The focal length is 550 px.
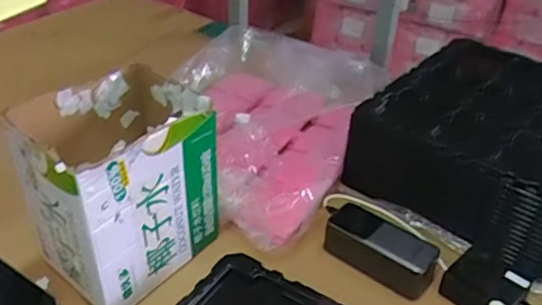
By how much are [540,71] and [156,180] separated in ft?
2.166

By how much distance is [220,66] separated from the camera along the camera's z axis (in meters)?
0.972

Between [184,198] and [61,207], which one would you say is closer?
[61,207]

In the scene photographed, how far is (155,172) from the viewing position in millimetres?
563

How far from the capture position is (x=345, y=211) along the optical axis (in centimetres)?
70.4

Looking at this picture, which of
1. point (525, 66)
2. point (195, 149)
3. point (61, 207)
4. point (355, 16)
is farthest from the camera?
point (355, 16)

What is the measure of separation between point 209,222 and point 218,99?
333 millimetres

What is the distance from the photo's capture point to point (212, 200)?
672 mm

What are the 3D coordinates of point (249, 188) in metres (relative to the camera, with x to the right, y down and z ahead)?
(-0.027, 0.045, 0.694)

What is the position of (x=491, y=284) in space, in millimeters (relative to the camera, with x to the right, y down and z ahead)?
(248, 149, 627)

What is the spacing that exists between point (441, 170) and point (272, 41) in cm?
37.9

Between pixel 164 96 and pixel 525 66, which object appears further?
pixel 525 66

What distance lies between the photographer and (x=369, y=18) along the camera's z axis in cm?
220.4

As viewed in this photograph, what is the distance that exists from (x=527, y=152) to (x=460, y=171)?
8.9 cm

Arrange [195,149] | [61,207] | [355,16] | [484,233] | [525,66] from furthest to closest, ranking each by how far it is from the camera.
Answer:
[355,16] → [525,66] → [484,233] → [195,149] → [61,207]

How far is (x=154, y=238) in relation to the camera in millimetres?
606

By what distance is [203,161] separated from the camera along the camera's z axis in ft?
2.049

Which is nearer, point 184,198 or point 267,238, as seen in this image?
point 184,198

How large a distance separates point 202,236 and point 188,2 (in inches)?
71.04

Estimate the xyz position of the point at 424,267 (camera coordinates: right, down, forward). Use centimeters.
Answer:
(17.4, 13.0, 62.9)

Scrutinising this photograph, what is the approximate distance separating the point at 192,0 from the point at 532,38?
5.219 ft

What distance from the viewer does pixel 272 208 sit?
675 millimetres

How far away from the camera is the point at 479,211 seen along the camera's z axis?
2.273 ft
